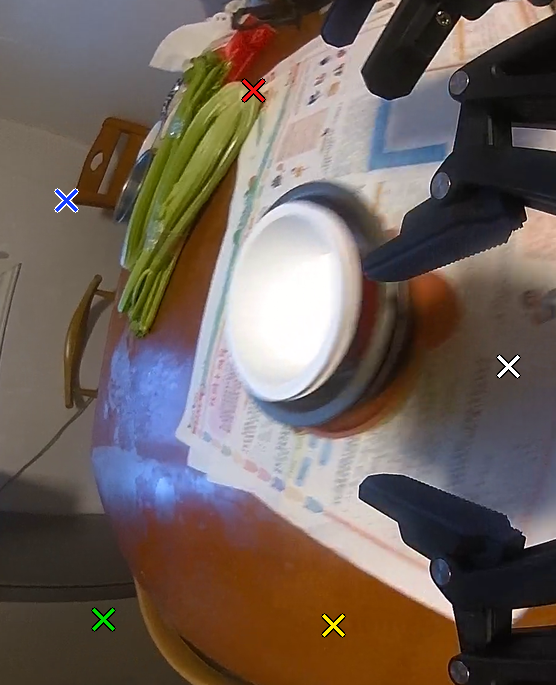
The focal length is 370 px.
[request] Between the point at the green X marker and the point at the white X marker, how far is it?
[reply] 93.5 cm
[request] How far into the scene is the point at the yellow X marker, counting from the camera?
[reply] 20.7 cm
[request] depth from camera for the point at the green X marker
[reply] 61.8 cm
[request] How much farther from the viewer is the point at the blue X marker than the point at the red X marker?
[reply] 85.4 cm
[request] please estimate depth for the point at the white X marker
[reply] 17.5 cm
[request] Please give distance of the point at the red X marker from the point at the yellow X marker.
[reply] 60.2 cm
